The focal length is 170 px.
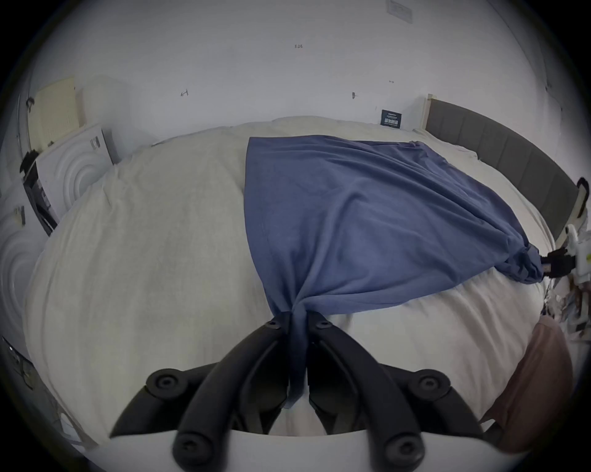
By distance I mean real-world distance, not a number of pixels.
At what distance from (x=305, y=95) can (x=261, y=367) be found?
1.112m

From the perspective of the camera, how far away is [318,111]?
0.846 metres

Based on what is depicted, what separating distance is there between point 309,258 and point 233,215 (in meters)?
0.109

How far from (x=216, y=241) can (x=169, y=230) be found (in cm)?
7.7

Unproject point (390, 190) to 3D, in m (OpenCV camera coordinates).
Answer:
(0.135, -0.067, 0.223)

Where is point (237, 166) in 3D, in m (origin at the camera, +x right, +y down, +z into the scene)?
(-0.110, -0.132, 0.301)

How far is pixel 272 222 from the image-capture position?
0.617 feet

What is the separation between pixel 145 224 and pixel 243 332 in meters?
0.215

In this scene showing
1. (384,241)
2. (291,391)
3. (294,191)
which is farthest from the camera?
(294,191)

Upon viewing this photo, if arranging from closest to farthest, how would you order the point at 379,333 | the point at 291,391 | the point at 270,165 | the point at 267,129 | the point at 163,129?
the point at 291,391, the point at 379,333, the point at 270,165, the point at 267,129, the point at 163,129

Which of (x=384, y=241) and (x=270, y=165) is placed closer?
(x=384, y=241)

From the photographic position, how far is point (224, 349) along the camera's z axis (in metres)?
0.104

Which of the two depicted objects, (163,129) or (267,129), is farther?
(163,129)

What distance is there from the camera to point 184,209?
0.697 ft

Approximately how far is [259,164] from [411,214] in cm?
25.5

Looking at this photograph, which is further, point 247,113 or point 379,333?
point 247,113

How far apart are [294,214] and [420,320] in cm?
16.7

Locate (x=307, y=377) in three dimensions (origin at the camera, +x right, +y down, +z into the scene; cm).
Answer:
(0.7, 8.4, 8.2)

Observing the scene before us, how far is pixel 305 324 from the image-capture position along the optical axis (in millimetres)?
98

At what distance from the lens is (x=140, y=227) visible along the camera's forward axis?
0.622 feet

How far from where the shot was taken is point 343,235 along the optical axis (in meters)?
0.169

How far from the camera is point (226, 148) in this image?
1.309 ft

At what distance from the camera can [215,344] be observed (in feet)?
0.346
